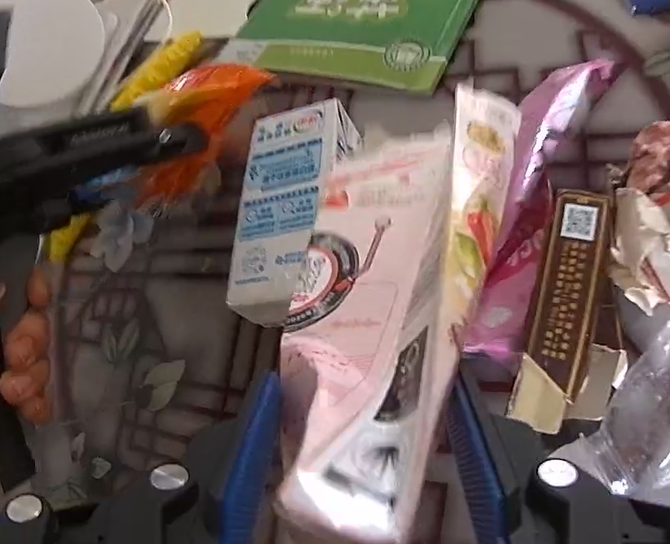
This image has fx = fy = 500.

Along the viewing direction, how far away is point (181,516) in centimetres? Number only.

7.3

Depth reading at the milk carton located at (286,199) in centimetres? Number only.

23.5

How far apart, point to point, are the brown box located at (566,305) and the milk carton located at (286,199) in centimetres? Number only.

13.6

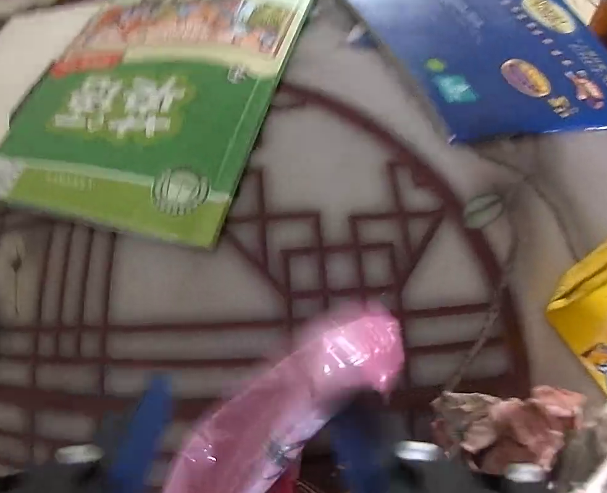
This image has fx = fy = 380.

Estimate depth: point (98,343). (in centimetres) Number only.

15.4

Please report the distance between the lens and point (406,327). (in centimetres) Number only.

15.8

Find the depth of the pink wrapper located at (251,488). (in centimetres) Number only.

10.1

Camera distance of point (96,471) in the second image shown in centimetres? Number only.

6.0

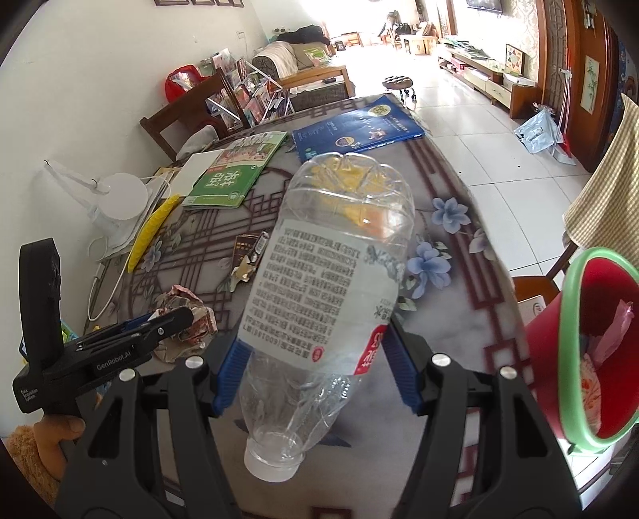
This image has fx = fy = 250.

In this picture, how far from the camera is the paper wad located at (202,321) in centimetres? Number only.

19.1

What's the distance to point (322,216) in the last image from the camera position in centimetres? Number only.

9.8

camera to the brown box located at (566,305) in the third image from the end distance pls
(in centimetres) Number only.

15.8

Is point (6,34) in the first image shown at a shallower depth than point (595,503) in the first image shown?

No.

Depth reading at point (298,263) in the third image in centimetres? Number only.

9.4

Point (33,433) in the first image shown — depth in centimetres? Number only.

17.8

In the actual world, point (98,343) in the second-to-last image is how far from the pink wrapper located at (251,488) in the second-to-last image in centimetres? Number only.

10.2

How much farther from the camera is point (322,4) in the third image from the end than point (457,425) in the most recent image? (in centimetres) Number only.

28.4

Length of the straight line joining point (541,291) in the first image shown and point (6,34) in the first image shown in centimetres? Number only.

24.8

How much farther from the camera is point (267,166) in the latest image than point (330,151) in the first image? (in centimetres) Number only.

25.9

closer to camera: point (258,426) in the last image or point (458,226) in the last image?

point (258,426) in the last image

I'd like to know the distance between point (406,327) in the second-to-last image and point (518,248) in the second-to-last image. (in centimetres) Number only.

7.6

